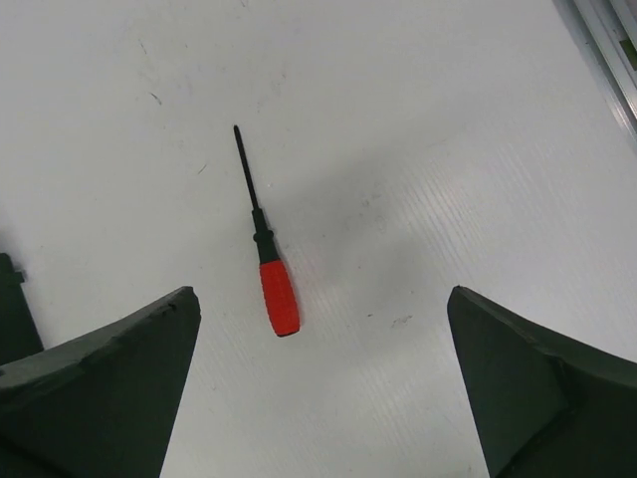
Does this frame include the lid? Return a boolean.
false

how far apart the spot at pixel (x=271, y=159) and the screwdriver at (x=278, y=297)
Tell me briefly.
106 mm

